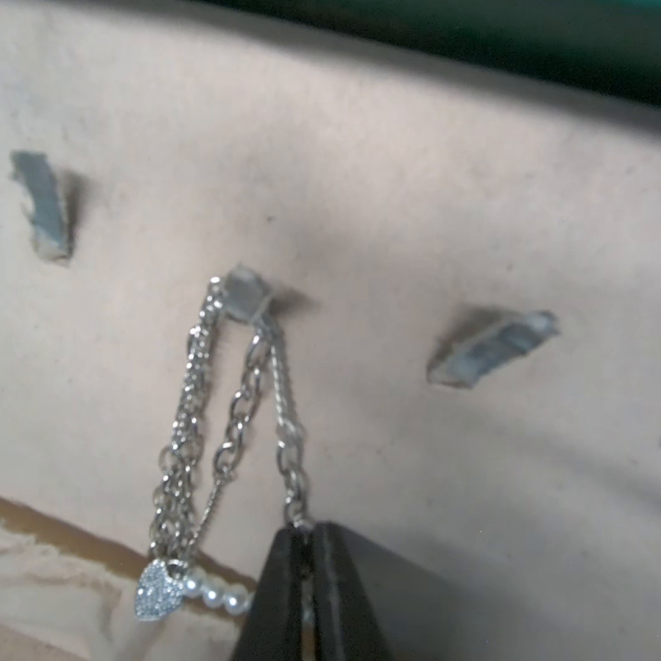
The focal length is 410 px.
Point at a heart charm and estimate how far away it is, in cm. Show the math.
Location: (158, 587)
Edges: (140, 578), (170, 613)
Size in the image = sqrt((170 - 140)**2 + (613 - 578)**2) = 46 px
Physical size ~ 1.1 cm
Distance from the camera = focal length * physical size / size in the image = 410 * 1.1 / 46 = 9.8 cm
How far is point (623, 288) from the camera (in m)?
0.063
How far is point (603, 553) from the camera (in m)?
0.078
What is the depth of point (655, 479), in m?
0.071
